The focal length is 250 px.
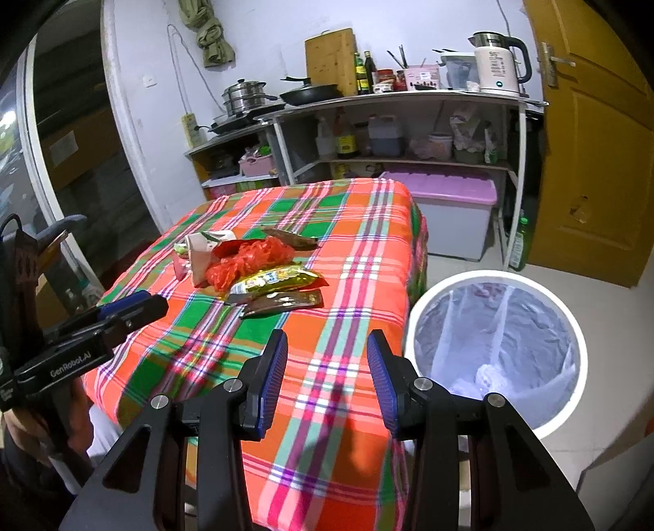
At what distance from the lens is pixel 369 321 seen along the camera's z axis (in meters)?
0.233

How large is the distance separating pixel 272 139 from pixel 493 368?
1164mm

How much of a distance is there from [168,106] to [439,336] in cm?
172.1

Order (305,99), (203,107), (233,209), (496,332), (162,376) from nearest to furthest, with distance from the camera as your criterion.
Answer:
(162,376), (496,332), (233,209), (305,99), (203,107)

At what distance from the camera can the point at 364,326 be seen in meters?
0.229

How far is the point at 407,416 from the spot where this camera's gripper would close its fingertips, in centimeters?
6.8

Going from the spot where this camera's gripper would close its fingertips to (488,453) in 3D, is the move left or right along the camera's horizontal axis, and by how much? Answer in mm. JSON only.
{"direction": "right", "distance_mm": 46}

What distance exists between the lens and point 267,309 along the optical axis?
0.872ft

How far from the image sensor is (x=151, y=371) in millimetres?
223

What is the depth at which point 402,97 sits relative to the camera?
697 millimetres

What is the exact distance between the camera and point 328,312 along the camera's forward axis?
0.255 metres

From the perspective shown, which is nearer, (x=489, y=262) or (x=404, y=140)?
(x=489, y=262)

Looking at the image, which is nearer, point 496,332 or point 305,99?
point 496,332

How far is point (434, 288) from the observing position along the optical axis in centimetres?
30.8

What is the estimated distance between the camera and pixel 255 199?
57.7cm

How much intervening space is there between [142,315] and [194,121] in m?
1.584

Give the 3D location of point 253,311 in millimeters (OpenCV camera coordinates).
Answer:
(-79, 40, 267)

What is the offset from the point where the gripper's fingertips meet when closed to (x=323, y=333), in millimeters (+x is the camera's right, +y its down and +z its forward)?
(-3, 20, 104)

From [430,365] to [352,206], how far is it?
300mm

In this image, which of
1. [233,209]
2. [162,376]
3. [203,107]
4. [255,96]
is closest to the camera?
[162,376]

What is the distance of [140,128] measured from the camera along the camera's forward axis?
973mm

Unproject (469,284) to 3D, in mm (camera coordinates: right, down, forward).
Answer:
(202, 15, 313)

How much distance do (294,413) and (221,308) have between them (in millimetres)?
172

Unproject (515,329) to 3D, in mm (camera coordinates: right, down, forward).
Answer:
(298, 86, 305)

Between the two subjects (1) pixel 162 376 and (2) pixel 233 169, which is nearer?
(1) pixel 162 376

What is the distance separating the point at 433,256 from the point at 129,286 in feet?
3.710

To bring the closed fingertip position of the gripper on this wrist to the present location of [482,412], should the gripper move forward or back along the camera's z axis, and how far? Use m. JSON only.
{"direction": "back", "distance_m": 0.067}
